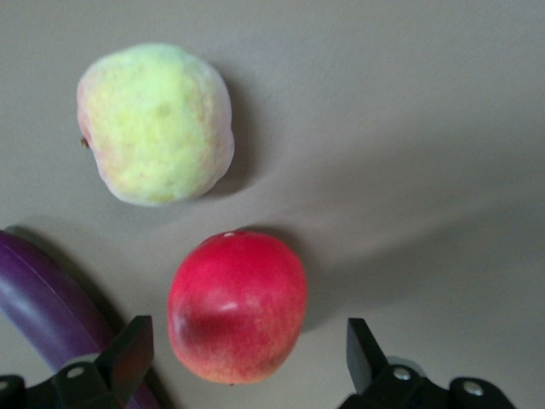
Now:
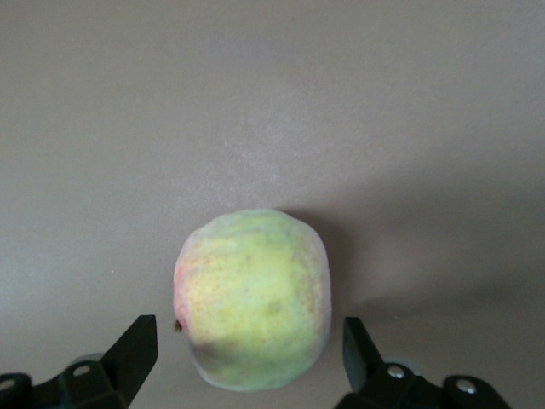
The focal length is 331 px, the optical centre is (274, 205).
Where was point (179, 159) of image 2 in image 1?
[91, 22]
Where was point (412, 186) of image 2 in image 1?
[308, 44]
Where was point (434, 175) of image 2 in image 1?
[327, 34]
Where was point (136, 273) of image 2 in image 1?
[57, 140]
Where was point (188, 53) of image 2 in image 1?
out of view
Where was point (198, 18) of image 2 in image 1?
out of view
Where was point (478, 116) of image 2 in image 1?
out of view
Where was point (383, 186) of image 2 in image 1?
[282, 45]
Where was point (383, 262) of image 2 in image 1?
[282, 116]
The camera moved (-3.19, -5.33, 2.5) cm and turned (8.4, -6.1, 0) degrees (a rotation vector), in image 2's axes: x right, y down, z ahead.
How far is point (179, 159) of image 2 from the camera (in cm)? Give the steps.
Same point in image 1: (91, 22)
Lens distortion: small
Corrected for the turn = (91, 22) rotated by (-8.4, 6.1, 0) degrees = (144, 88)
Shift in y = 88 - 159 = -71 px
Pixels from centre = 88 - 205 = -117 px
Depth = (focal length · move down - pixels from centre · move ahead) / shift = (331 · (-5.33) - (-117) · 2.5) / (-71) = (-1764.23 - (-292.5)) / (-71) = -1471.73 / (-71) = 20.7 cm
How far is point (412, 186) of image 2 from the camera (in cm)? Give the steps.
Same point in image 1: (308, 44)
Lens distortion: small
Corrected for the turn = (308, 44) rotated by (-8.4, 6.1, 0) degrees = (341, 98)
Shift in y = 98 - 186 = -88 px
Pixels from centre = 98 - 205 = -107 px
Depth = (focal length · move down - pixels from centre · move ahead) / shift = (331 · (-5.33) - (-107) · 2.5) / (-88) = (-1764.23 - (-267.5)) / (-88) = -1496.73 / (-88) = 17.0 cm
